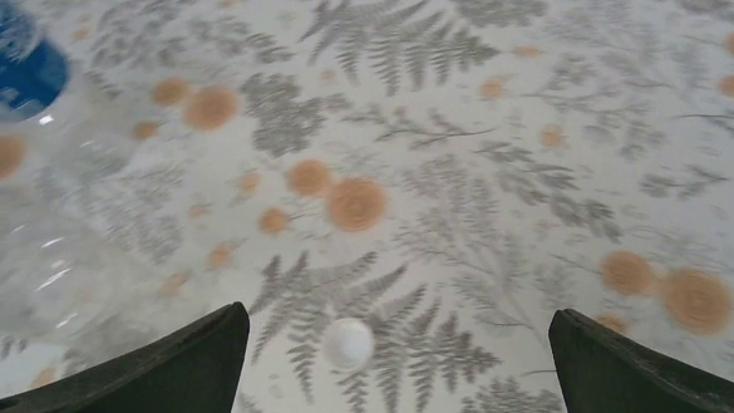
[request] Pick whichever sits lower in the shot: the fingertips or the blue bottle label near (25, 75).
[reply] the fingertips
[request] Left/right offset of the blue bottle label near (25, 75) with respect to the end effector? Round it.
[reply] 22 cm to the left
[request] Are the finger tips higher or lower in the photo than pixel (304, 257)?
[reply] lower
